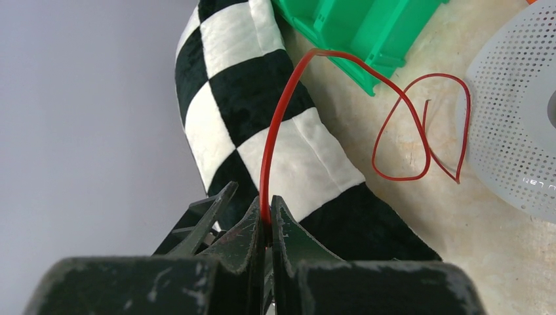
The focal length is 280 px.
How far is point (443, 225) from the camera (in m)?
0.376
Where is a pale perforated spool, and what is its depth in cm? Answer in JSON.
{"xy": [510, 75], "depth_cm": 25.7}
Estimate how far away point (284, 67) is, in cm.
49.3
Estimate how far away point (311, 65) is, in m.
0.564
